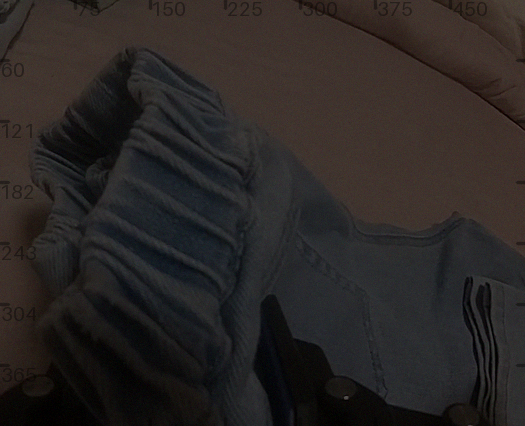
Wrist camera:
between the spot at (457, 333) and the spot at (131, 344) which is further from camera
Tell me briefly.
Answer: The more distant is the spot at (457, 333).
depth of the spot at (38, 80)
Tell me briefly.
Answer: Close to 0.226 m.
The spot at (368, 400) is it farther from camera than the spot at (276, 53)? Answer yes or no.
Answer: no
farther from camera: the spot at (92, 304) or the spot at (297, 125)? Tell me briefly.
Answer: The farther one is the spot at (297, 125).
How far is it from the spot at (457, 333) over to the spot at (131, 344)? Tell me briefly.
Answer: The distance is about 0.218 m.
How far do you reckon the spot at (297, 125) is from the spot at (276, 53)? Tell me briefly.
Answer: Around 0.111 m.
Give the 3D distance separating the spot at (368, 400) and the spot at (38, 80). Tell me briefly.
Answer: About 0.250 m apart.
